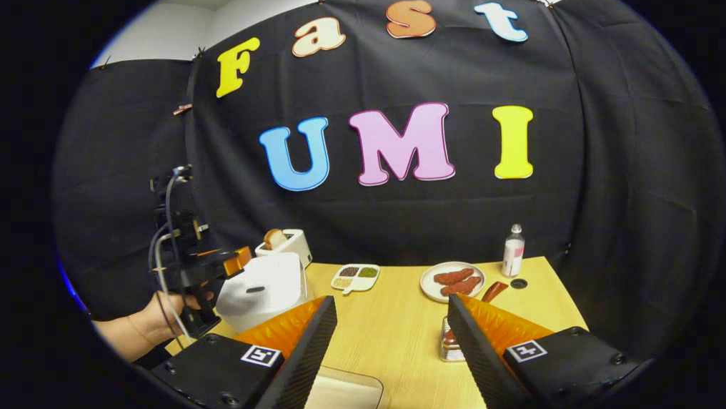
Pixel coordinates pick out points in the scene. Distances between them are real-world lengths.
Checking: how far is the spot at (x=268, y=324) from the spot at (x=211, y=141)? No need to be exact.
110 cm
How far back from the lens is the spot at (x=462, y=168)? No need to be exact.
76 cm
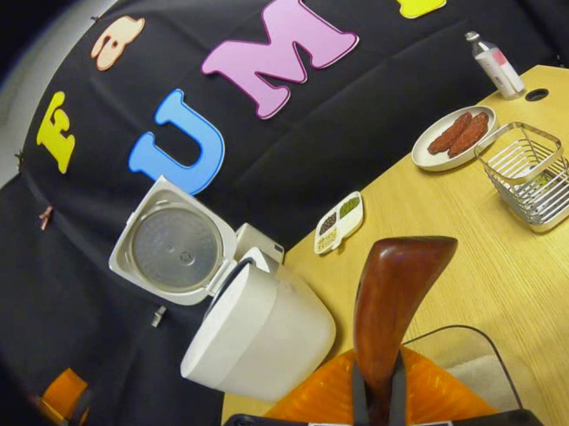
Checking: how far is the spot at (x=411, y=346) from the spot at (x=350, y=182)? No need to be exact.
62 cm
How far back from the lens is the spot at (x=343, y=315)? No need to be exact.
42 cm
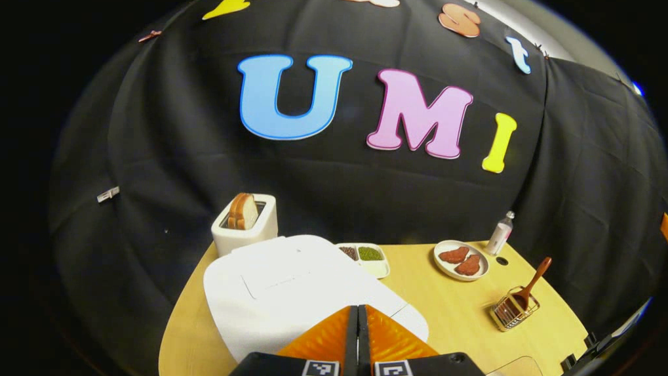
Checking: how far is the spot at (x=356, y=96) from the spot at (x=480, y=147)? No need to be exact.
50 cm
How far back from the lens is the spot at (x=364, y=97)? No need to be exact.
56 cm
